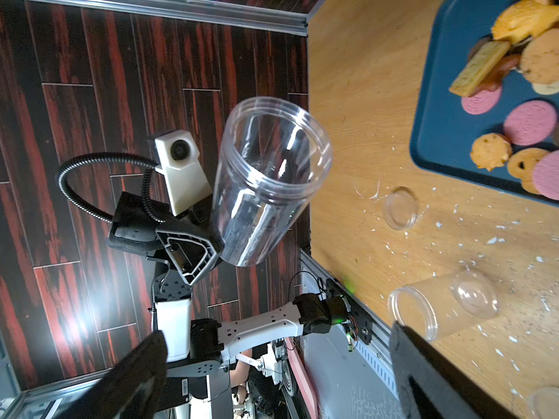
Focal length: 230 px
The arm brings its fingertips to the cookies at 531,124 by translating the gripper 11in to the right, 2in up and 8in forward.
